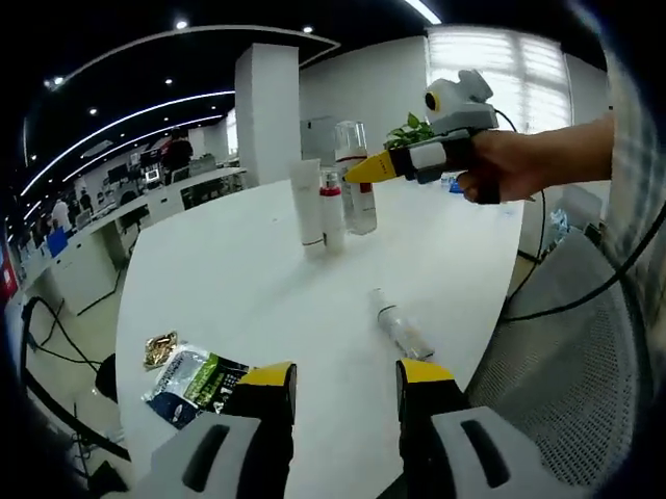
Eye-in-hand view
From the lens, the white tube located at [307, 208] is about 36.9 centimeters away.
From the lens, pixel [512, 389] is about 15.7 centimeters away.
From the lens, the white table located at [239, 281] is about 36.3 centimeters away.
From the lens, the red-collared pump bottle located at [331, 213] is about 39.2 centimeters away.
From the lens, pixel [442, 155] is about 16.5 centimeters away.
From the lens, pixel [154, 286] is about 34.6 centimeters away.
